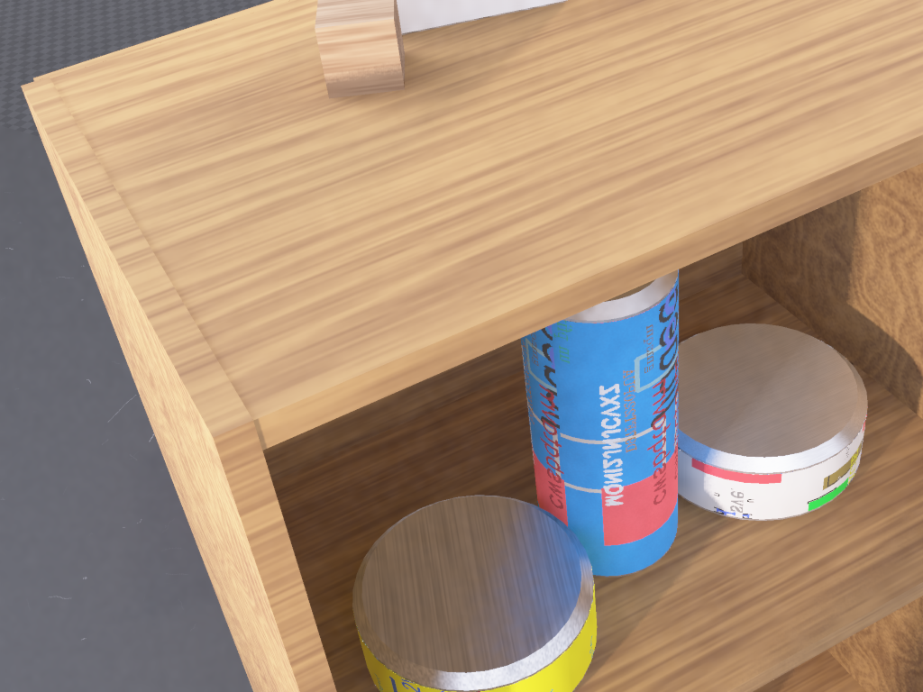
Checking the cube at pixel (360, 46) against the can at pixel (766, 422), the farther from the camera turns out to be the can.
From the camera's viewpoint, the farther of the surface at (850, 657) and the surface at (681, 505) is the surface at (850, 657).
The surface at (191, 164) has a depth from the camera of 0.340 m.
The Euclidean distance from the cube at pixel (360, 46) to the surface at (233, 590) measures 0.184 m.
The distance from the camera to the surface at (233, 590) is 0.415 m.
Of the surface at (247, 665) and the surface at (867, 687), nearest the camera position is the surface at (247, 665).
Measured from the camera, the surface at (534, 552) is 0.440 m away.
